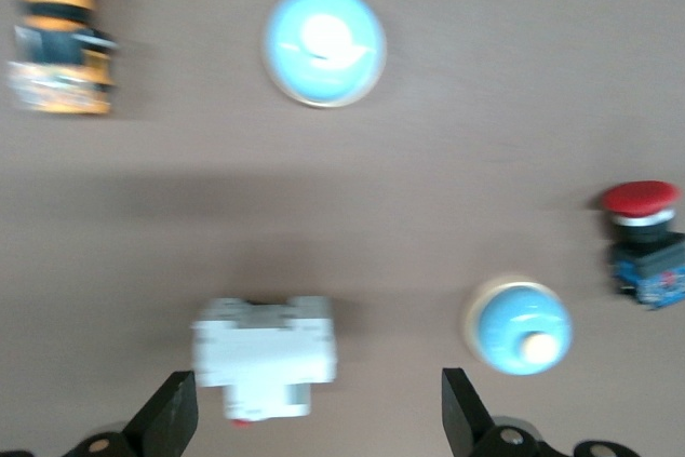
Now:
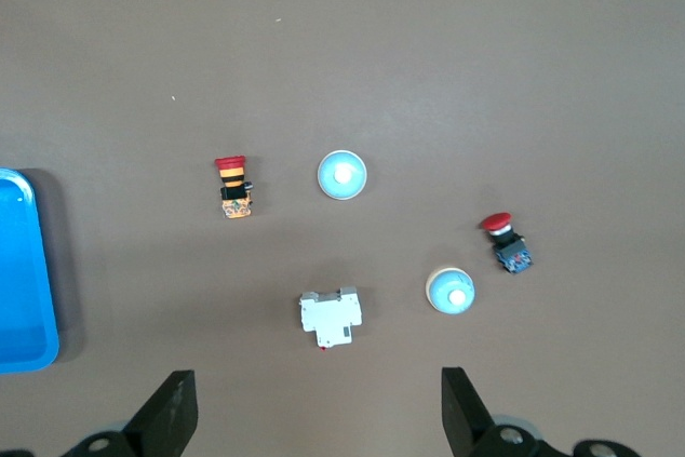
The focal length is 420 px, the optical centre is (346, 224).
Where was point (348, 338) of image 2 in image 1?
[297, 408]
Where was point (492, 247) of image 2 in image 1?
[611, 250]
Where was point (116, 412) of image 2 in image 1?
out of view
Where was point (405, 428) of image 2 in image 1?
out of view
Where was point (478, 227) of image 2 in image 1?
[594, 205]
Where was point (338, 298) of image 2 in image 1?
[285, 325]
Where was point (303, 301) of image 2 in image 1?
[208, 324]
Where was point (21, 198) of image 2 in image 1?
out of view
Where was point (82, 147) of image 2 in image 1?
out of view
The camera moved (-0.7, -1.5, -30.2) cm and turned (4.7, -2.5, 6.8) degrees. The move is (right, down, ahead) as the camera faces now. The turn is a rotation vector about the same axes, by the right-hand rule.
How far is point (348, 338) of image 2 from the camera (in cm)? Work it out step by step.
Same point in image 1: (297, 408)
Lens distortion: small
Corrected for the turn = (297, 408) rotated by (-4.7, 2.5, -6.8) degrees = (339, 454)
Shift in y = 454 - 338 = 116 px
Pixels from centre = 454 - 224 = 230 px
Depth = (focal length * move down - pixels from centre * move ahead) / shift = (420 * (-1.5) - 230 * (-30.2)) / 116 = (-630 - (-6946)) / 116 = 6316 / 116 = 54.4 cm
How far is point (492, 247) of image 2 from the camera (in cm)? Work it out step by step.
Same point in image 1: (611, 250)
Lens distortion: small
Corrected for the turn = (611, 250) rotated by (-4.7, 2.5, -6.8) degrees = (642, 252)
Shift in x = 642 - 492 = 150 px
Pixels from centre = 642 - 346 = 296 px
Depth = (focal length * move right - pixels from centre * move ahead) / shift = (420 * (-0.7) - 296 * (-30.2)) / 150 = (-294 - (-8939.2)) / 150 = 8645.2 / 150 = 57.6 cm
